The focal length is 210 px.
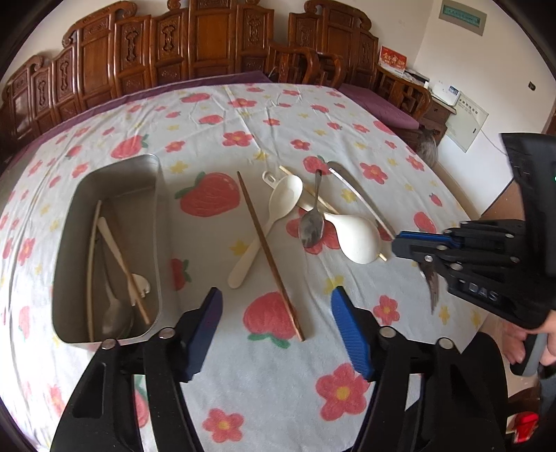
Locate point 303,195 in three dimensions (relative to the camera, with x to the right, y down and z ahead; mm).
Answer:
(34, -53, 275)

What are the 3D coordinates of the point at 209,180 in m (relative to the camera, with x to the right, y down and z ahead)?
(-0.091, -0.075, 0.270)

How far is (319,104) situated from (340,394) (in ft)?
2.014

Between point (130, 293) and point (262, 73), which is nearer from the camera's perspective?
point (130, 293)

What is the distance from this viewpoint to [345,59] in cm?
102.6

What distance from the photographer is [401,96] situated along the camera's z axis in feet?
3.245

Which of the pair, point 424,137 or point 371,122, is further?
point 424,137

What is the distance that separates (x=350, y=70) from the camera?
1083mm

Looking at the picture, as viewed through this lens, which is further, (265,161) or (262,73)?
(262,73)

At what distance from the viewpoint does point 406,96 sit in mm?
960

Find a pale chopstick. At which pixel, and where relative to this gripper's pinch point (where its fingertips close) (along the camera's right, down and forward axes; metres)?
(327,206), offset (0.064, -0.073, 0.138)

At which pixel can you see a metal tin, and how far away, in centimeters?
(139, 216), 22.3 centimeters

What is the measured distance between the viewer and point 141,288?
174mm

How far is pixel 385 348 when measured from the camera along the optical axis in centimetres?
6.4

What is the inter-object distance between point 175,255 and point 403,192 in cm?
36.1

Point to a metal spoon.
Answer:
[312,229]

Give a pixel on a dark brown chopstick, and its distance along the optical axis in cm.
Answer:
(264, 243), 22.5 cm

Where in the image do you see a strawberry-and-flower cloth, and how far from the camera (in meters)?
(243, 382), 0.147 meters

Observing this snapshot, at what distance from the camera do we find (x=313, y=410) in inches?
5.45

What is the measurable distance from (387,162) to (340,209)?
20.3 centimetres

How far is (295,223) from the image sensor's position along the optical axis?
0.815 ft

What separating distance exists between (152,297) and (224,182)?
0.171 metres
